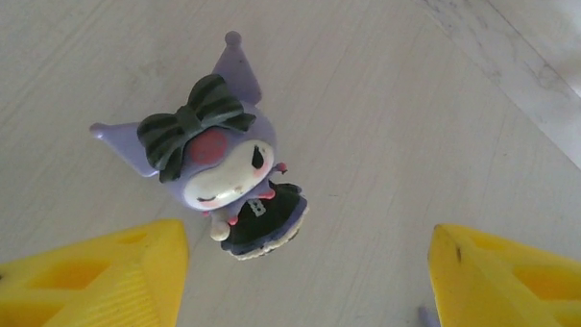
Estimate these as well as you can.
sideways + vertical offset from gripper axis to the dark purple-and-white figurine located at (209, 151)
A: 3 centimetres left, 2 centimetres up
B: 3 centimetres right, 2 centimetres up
A
